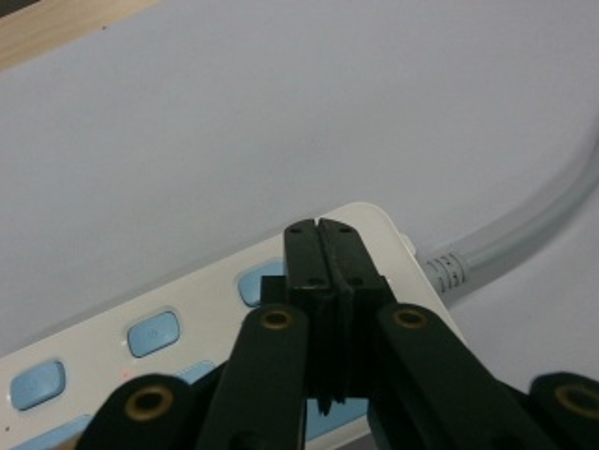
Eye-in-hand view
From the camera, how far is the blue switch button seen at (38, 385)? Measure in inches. Maybe 5.3 inches.
